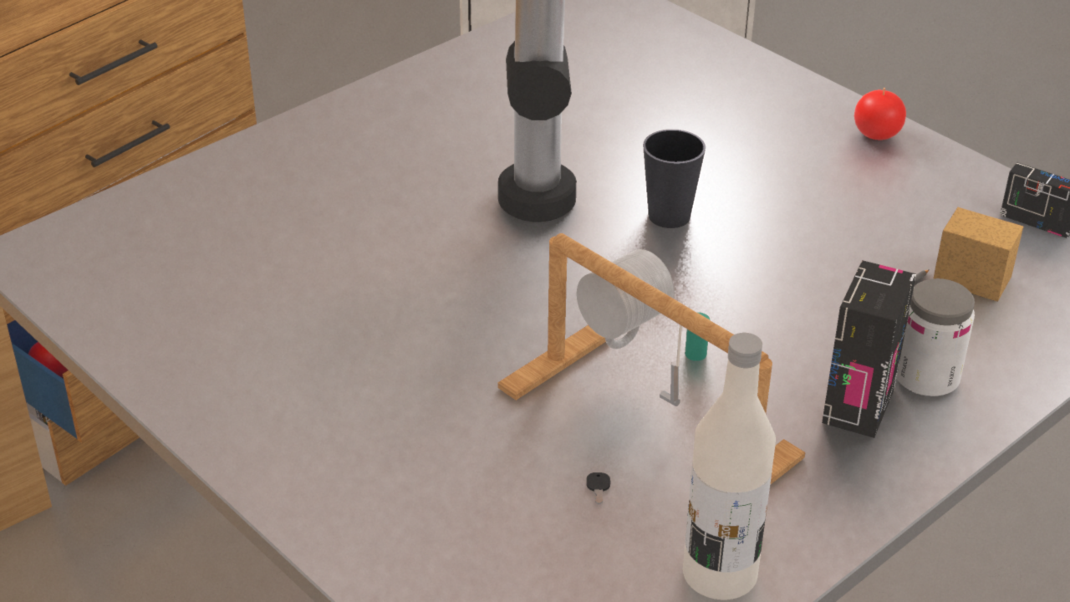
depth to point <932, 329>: 1.81m
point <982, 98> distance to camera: 4.20m
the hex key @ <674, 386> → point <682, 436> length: 0.08m
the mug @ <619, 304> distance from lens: 1.77m
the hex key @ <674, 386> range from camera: 1.76m
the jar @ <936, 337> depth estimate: 1.81m
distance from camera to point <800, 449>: 1.79m
